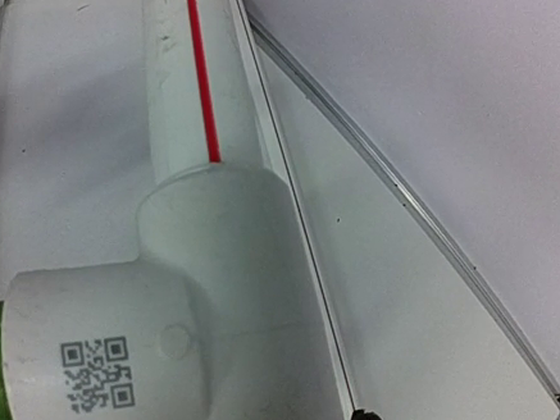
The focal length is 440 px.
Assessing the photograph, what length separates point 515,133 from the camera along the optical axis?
46.5cm

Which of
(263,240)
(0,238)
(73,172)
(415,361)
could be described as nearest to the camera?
(263,240)

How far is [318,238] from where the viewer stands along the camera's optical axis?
53.5cm

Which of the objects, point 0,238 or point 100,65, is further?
point 100,65

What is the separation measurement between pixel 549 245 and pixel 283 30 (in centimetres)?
49.6

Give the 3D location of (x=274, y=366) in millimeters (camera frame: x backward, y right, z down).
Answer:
(-73, -1, 27)

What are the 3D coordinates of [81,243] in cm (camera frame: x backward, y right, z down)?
(-44.3, -21.4, 3.6)

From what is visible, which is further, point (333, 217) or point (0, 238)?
point (333, 217)

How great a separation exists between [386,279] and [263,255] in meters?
0.489

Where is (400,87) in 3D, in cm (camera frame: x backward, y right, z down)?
(-55.6, 16.0, -16.2)

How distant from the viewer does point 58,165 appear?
469mm

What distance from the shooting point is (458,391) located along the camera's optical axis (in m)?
0.510

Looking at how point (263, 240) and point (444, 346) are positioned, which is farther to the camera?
point (444, 346)

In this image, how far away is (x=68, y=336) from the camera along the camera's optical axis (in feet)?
0.203

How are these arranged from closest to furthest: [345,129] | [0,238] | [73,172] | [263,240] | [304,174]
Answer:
[263,240] < [0,238] < [73,172] < [304,174] < [345,129]

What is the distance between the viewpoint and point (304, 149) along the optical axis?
1.911ft

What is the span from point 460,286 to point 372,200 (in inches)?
6.90

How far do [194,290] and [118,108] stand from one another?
0.507 metres

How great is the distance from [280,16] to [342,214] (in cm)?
32.8

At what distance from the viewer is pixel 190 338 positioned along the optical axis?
68 millimetres

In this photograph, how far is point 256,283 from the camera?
0.077m

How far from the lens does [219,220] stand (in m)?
0.080

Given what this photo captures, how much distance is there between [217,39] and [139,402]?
0.265ft
